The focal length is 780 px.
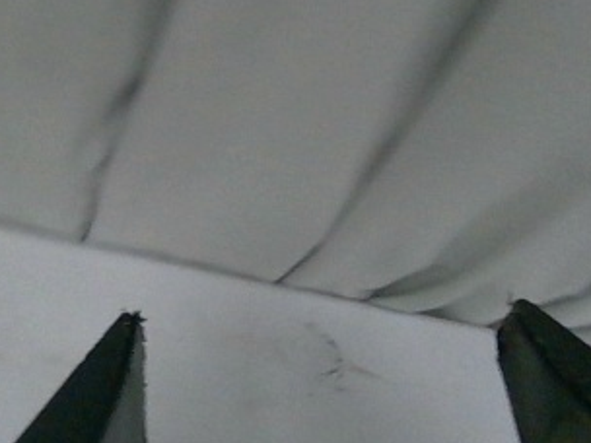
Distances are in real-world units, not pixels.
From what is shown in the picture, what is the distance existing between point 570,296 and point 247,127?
0.18 metres

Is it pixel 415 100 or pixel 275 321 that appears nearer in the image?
pixel 415 100

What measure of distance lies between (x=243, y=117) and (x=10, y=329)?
0.15 meters

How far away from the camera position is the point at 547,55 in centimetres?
23.3

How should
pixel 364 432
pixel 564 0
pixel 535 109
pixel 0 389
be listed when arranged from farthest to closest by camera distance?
pixel 364 432 → pixel 0 389 → pixel 535 109 → pixel 564 0

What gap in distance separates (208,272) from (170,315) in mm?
31

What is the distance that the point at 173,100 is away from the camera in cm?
26.3

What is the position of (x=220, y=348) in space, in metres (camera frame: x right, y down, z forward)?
(-0.035, 0.059, 0.364)

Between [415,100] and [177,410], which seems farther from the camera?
[177,410]

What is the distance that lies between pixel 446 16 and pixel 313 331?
19.3cm

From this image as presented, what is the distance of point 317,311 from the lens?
396 mm

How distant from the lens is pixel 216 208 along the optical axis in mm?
324

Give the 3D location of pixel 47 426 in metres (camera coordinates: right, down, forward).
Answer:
(-0.025, 0.020, 0.077)

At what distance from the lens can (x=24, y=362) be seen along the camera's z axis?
0.33 m

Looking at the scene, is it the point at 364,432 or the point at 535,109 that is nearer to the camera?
the point at 535,109

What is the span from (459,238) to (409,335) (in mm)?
98

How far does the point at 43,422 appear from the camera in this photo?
0.08 meters

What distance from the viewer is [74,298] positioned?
1.162ft

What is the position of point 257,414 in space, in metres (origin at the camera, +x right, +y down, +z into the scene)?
(-0.017, 0.085, 0.350)

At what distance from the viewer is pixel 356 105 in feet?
0.88

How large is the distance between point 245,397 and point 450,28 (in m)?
0.19

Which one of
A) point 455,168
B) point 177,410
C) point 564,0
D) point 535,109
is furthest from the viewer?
point 177,410

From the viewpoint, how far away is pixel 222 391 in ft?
1.15
